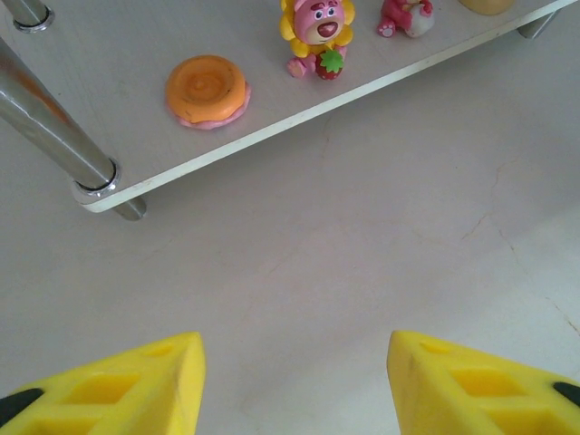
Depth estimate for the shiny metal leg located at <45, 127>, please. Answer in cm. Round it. 18 cm
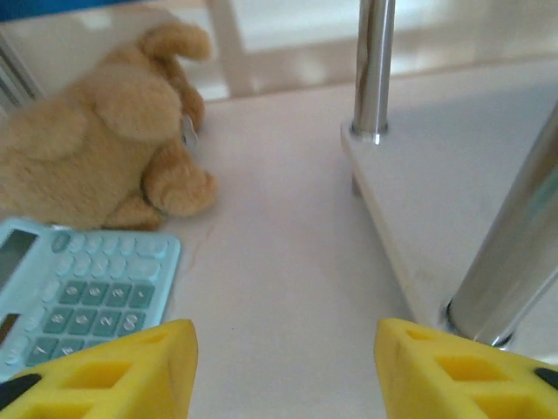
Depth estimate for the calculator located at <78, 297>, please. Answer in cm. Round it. 25 cm
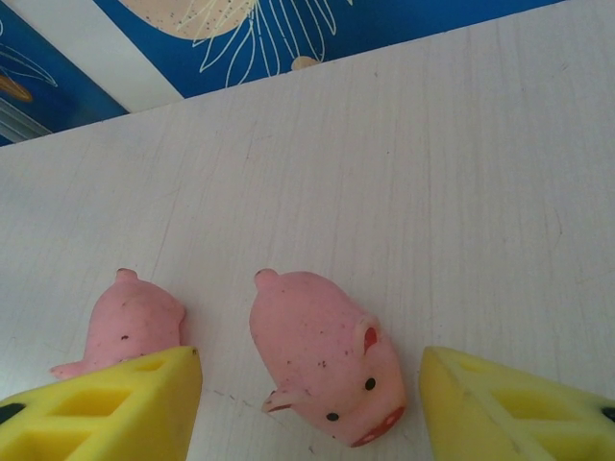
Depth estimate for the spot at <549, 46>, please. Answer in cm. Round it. 13 cm
